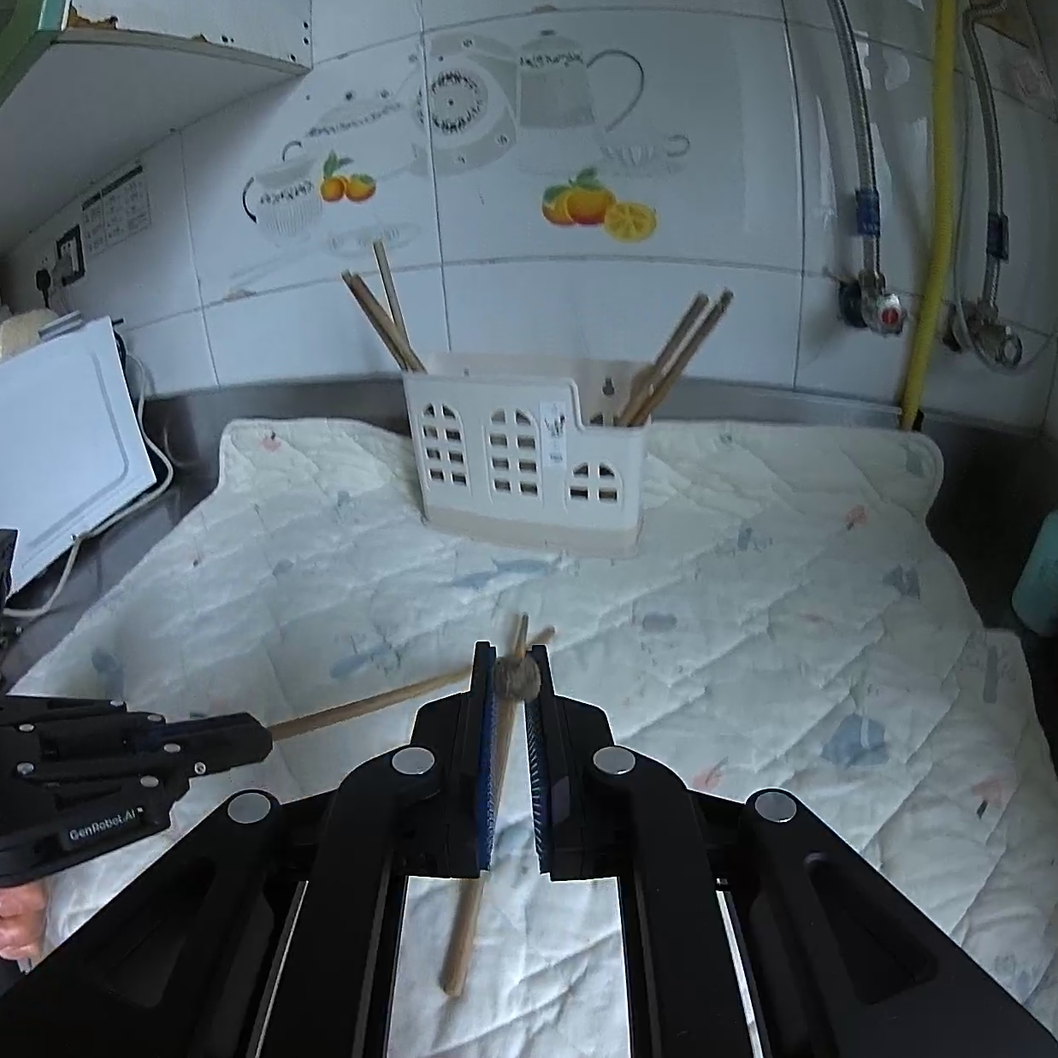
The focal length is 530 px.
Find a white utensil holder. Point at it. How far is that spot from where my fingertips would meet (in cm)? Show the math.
Where the fingertips would meet: pixel (508, 673), depth ≈ 12.9 cm
White utensil holder: pixel (516, 458), depth ≈ 39.9 cm
Forward = object depth − fingertip depth = 39.9 − 12.9 = 27.0 cm
Right of the fingertips ≈ 0.8 cm
Down from the fingertips ≈ -9.0 cm
Total distance = √(forward² + right² + down²) = √(27.0² + 0.8² + (-9.0)²) = 28.5 cm
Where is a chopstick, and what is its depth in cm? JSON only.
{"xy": [664, 384], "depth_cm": 32.0}
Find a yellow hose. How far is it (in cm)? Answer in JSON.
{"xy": [930, 310], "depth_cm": 32.2}
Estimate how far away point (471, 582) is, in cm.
39.7
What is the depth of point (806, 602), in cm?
34.1
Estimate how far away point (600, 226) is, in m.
0.398
